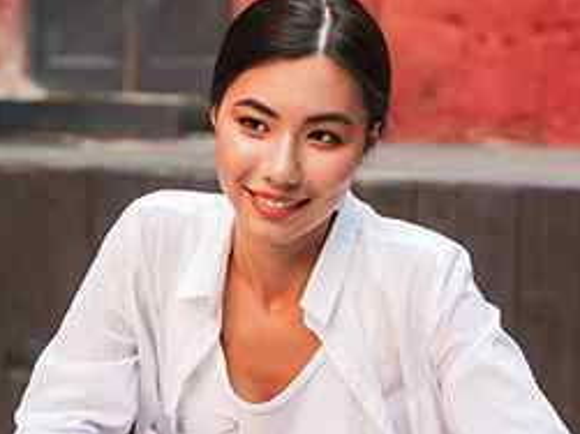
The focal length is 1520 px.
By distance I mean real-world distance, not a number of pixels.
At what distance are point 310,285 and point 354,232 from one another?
11 centimetres

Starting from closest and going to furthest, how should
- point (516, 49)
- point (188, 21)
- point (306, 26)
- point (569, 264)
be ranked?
point (306, 26), point (569, 264), point (516, 49), point (188, 21)

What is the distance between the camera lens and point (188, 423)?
2.08m

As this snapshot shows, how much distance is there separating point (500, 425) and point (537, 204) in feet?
5.02

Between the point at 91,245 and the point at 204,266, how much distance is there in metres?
1.58

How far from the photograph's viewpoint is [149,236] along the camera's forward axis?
2.14 meters

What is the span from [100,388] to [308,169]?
0.42 metres

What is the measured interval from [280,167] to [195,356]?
1.01 feet

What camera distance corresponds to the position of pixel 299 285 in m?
2.09

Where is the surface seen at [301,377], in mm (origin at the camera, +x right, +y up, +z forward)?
(15, -214, 2025)

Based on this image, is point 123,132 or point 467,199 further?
point 123,132

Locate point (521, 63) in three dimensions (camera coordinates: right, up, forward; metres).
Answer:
(0.61, 0.40, 4.06)

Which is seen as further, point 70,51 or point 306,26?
point 70,51

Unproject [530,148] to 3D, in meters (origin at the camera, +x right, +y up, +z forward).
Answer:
(0.63, 0.18, 4.04)

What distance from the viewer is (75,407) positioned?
2012 millimetres

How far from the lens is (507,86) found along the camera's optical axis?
408cm

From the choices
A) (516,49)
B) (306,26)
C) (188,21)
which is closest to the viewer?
(306,26)

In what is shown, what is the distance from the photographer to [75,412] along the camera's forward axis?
2002 millimetres

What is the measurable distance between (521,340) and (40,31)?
300 cm

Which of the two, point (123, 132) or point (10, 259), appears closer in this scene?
point (10, 259)

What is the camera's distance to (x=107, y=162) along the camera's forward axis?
3.66 meters

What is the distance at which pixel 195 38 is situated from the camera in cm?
535

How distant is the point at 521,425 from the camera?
183 cm
